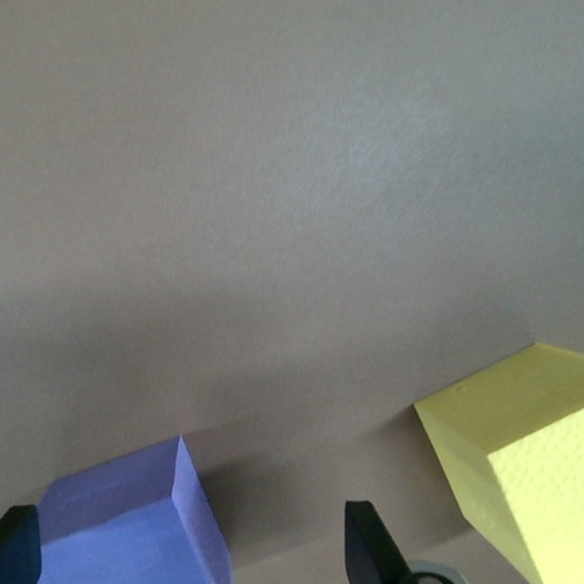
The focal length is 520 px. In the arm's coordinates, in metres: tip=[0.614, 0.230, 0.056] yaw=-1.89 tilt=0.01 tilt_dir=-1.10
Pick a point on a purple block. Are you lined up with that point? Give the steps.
Purple block: pixel (135, 556)
Spot straight below the gripper: (199, 447)
Offset right in the image: about -0.019 m
Offset up in the image: about -0.017 m
Image right, in the arm's axes = (cos(yaw), sin(yaw)) = (cos(-1.89), sin(-1.89)) = (-0.314, -0.949)
Image up, in the arm's axes = (-sin(yaw), cos(yaw)) = (0.949, -0.314)
Move = offset right * image right + offset up * image up = -0.019 * (-0.314, -0.949) + (-0.017) * (0.949, -0.314) = (-0.010, 0.023) m
Target = tip + move = (0.614, 0.230) + (-0.010, 0.023) = (0.604, 0.253) m
Length of the move = sqrt((-0.010)^2 + 0.023^2) = 0.025 m
Lined up (within 0.02 m)? 0.025 >= 0.02, so no
